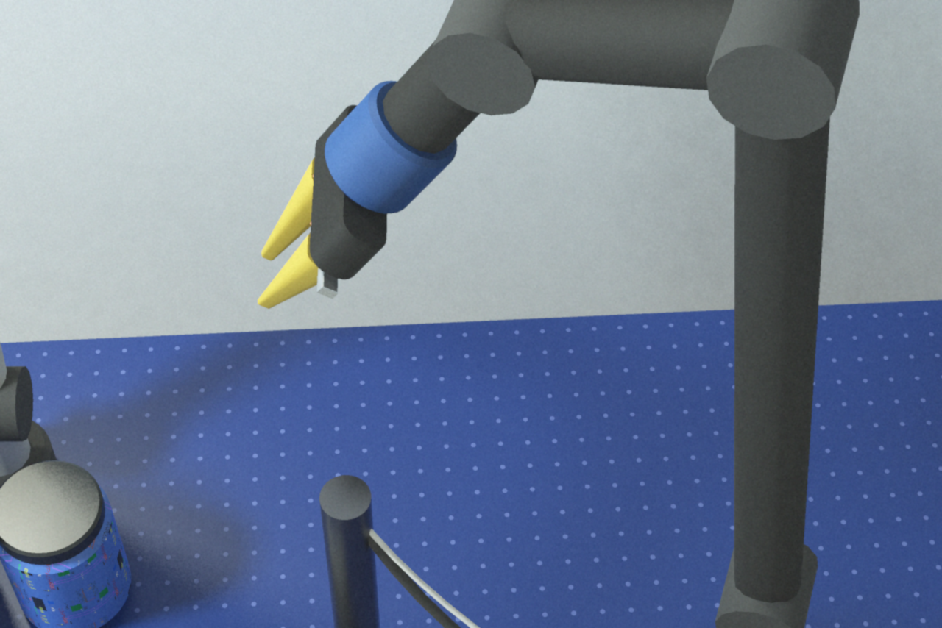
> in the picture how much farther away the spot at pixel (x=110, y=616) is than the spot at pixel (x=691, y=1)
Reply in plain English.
The difference in camera distance, the spot at pixel (x=110, y=616) minus the spot at pixel (x=691, y=1), is 498 millimetres.
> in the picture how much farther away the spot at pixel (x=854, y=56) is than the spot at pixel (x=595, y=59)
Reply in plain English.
The difference in camera distance, the spot at pixel (x=854, y=56) minus the spot at pixel (x=595, y=59), is 861 millimetres.
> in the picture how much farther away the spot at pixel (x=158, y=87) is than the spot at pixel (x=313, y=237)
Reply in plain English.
The difference in camera distance, the spot at pixel (x=158, y=87) minus the spot at pixel (x=313, y=237), is 705 millimetres.
